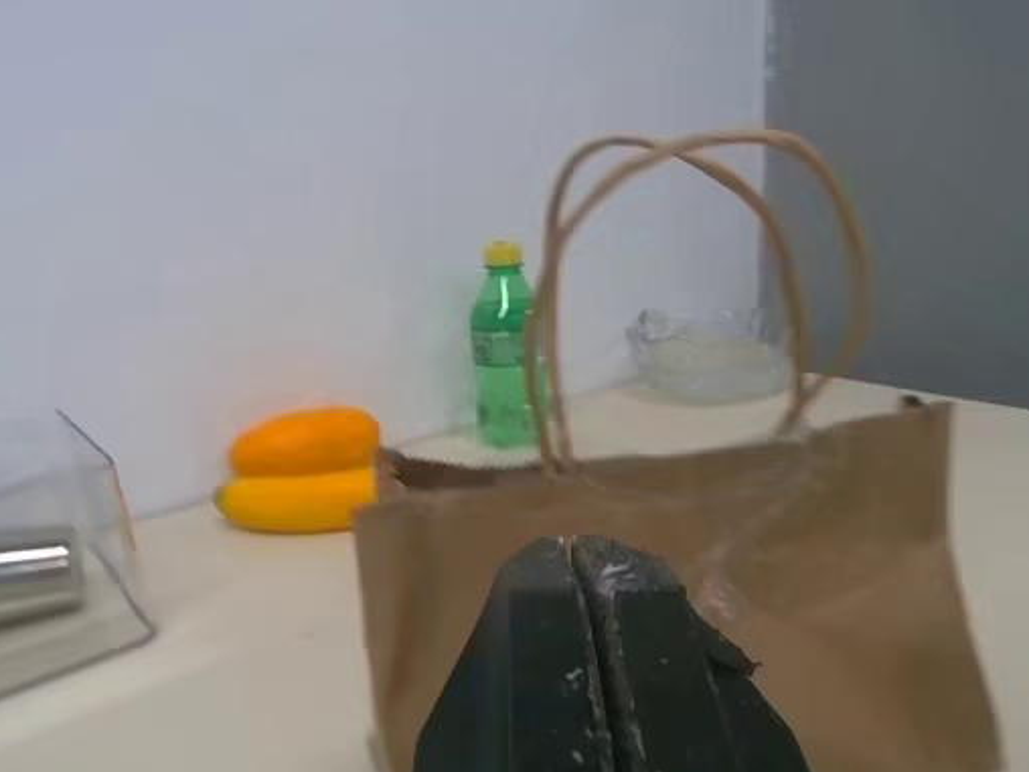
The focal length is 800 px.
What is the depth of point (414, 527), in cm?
21.5
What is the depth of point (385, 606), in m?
0.213
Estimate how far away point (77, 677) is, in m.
0.380
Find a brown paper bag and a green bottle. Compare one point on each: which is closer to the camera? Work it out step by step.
Brown paper bag: pixel (843, 566), depth ≈ 27.4 cm
Green bottle: pixel (501, 309), depth ≈ 61.6 cm
Comparison: 27.4 < 61.6
Closer: brown paper bag
